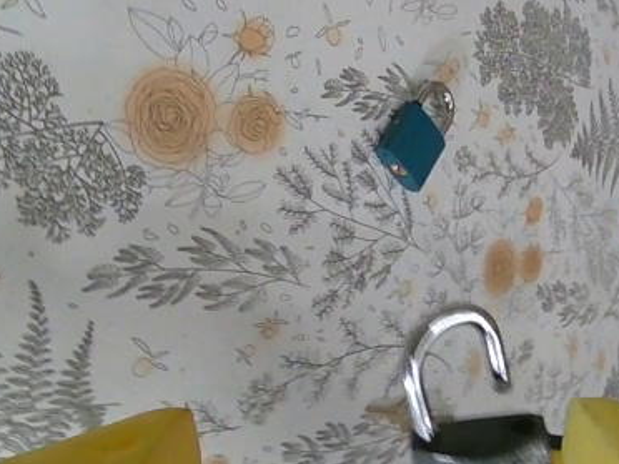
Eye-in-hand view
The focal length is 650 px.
vertically in the picture, does the small blue padlock go down or up to reach the silver shackle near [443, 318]?

down

Should the gripper translate right or left in the image frame to decrease separation from the small blue padlock?

right

In the photo, does the silver shackle need to be moved right or left to come in line with the stationary gripper?

left

